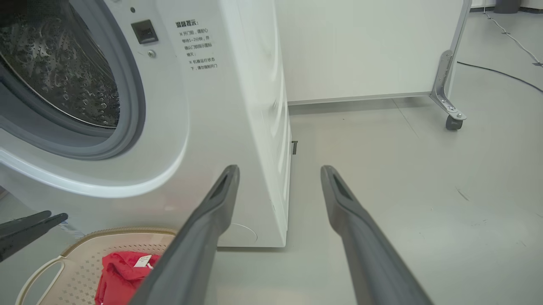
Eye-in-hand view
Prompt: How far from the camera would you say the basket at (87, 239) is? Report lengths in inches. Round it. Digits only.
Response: 16

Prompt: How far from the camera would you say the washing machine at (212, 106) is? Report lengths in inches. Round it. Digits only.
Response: 10

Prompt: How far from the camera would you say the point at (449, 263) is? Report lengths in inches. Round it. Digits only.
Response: 16

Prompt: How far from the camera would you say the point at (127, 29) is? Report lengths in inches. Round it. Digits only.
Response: 9

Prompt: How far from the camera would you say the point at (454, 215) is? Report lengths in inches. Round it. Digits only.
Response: 19

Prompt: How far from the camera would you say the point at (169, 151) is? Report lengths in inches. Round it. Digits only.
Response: 13

